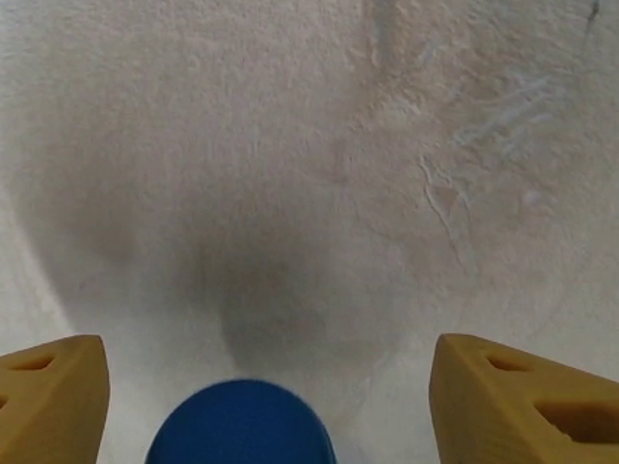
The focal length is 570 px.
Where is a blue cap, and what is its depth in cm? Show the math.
Location: (241, 444)
Opposite edges: (153, 442), (330, 442)
Span in pixels = 330 - 153 = 177 px
Actual span: about 2.8 cm
Depth = focal length * actual span / span in pixels = 570 * 2.8 / 177 = 9.0 cm
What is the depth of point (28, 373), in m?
0.077
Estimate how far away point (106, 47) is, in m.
0.071
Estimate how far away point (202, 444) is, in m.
0.088
